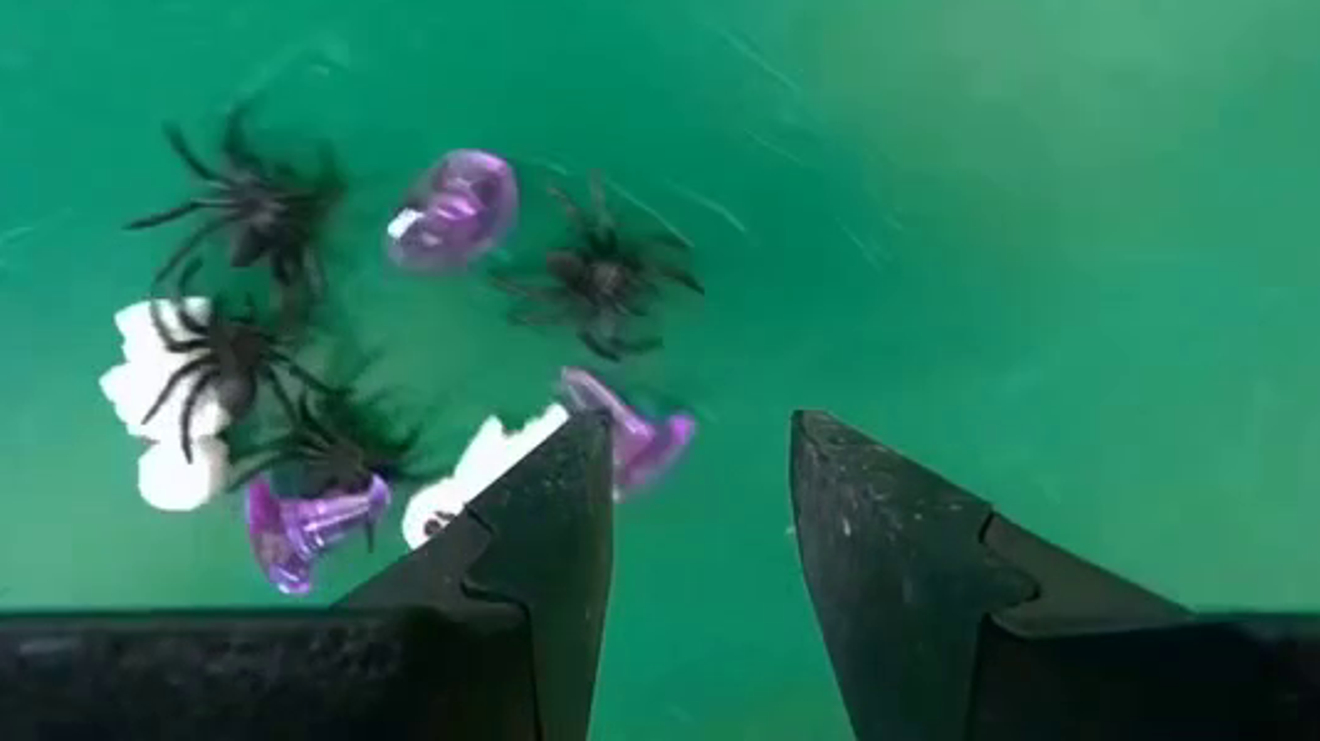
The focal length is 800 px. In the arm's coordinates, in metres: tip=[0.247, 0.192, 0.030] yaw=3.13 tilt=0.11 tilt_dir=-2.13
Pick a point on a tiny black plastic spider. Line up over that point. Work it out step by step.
Tiny black plastic spider: pixel (243, 359)
Going straight down, the gripper lands at: (678, 362)
Gap right in the image ≈ -0.072 m
Gap up in the image ≈ 0.005 m
Image right, in the arm's axes = (cos(yaw), sin(yaw)) = (cos(3.13), sin(3.13)) = (-1.000, 0.012)
Image up, in the arm's axes = (-sin(yaw), cos(yaw)) = (-0.012, -1.000)
Move = gap right × image right + gap up × image up = -0.072 × (-1.000, 0.012) + 0.005 × (-0.012, -1.000) = (0.072, -0.006) m
Target = tip + move = (0.247, 0.192) + (0.072, -0.006) = (0.319, 0.186) m
Distance to move = √(0.072² + (-0.006)²) = 0.072 m
Lined up to begin with (within 0.02 m)? 0.072 ≥ 0.02, so no
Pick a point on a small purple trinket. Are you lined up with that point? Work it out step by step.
Small purple trinket: pixel (453, 221)
Going straight down, the gripper lands at: (678, 362)
Gap right in the image ≈ -0.038 m
Gap up in the image ≈ 0.027 m
Image right, in the arm's axes = (cos(yaw), sin(yaw)) = (cos(3.13), sin(3.13)) = (-1.000, 0.012)
Image up, in the arm's axes = (-sin(yaw), cos(yaw)) = (-0.012, -1.000)
Move = gap right × image right + gap up × image up = -0.038 × (-1.000, 0.012) + 0.027 × (-0.012, -1.000) = (0.038, -0.027) m
Target = tip + move = (0.247, 0.192) + (0.038, -0.027) = (0.285, 0.165) m
Distance to move = √(0.038² + (-0.027)²) = 0.047 m
Lined up (within 0.02 m)? 0.047 ≥ 0.02, so no
